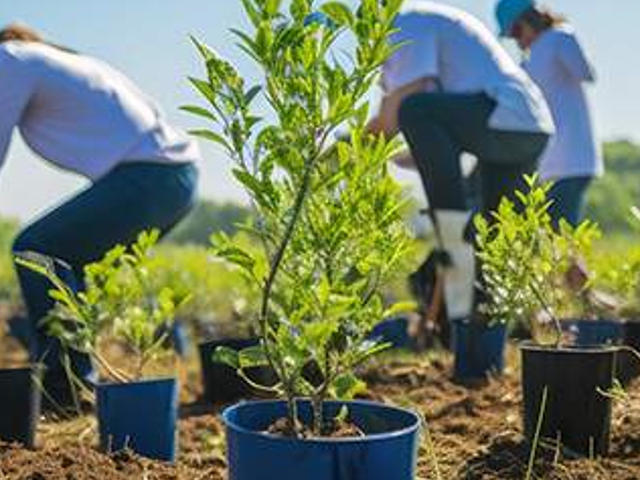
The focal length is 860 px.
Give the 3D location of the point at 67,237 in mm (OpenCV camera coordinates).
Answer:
(-1096, -9, 3661)

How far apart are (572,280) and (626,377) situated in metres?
1.53

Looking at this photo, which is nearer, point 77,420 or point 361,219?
point 361,219

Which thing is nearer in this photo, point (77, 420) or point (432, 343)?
point (77, 420)

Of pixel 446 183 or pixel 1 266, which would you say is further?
pixel 1 266

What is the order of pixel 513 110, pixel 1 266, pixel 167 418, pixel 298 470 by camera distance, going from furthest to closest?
pixel 1 266
pixel 513 110
pixel 167 418
pixel 298 470

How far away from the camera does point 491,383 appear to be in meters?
3.86

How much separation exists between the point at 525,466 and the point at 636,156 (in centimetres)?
4515

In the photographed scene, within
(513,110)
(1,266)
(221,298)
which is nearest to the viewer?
(513,110)

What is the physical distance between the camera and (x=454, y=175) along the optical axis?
4521mm

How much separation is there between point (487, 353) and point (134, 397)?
6.10ft

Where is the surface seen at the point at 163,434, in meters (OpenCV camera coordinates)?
(-0.53, 0.65, 2.88)

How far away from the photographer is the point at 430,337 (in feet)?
17.5

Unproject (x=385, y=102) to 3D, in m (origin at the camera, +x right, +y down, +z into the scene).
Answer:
(0.35, -0.76, 4.81)

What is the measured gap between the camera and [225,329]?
8298 millimetres

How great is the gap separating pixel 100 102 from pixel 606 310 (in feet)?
9.91

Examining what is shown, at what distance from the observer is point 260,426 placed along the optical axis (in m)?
1.87

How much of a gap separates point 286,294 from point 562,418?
133 cm

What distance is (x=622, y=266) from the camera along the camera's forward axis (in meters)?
4.49

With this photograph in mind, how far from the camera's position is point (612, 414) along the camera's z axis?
3.06 meters

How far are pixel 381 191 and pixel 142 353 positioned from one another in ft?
5.36

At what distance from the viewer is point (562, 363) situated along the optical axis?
2.76 meters

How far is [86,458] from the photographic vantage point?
8.13 feet
